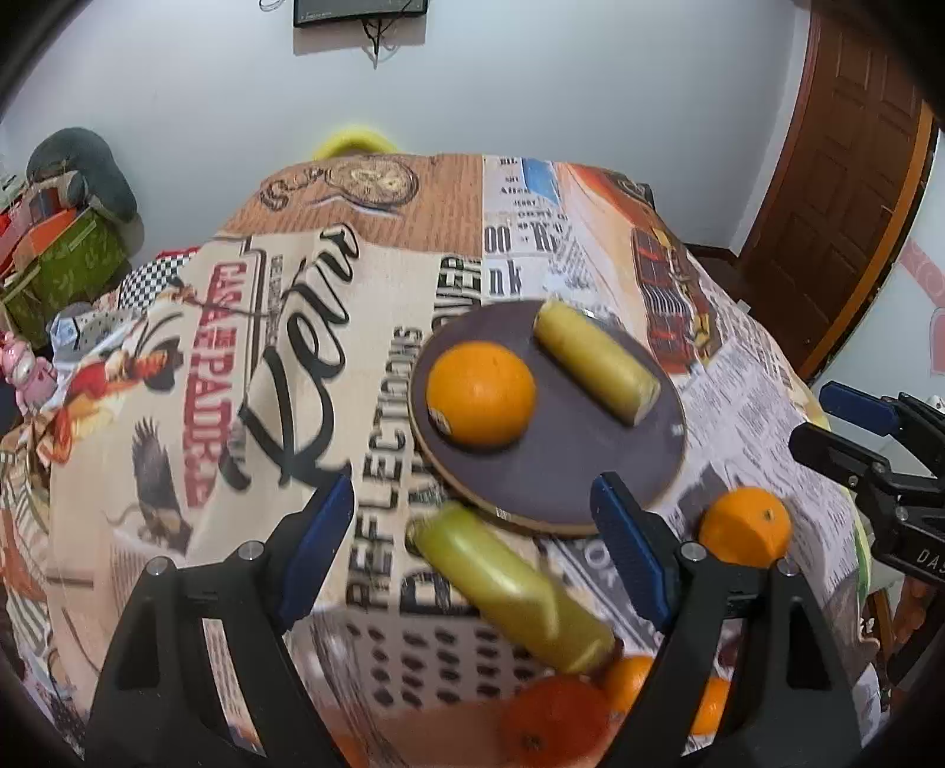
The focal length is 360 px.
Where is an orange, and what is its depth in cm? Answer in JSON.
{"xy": [480, 390], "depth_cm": 19.2}
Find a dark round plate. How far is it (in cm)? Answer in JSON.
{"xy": [536, 484], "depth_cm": 20.4}
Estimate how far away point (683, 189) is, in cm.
137.4
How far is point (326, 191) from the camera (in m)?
0.368
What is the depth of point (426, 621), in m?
0.150
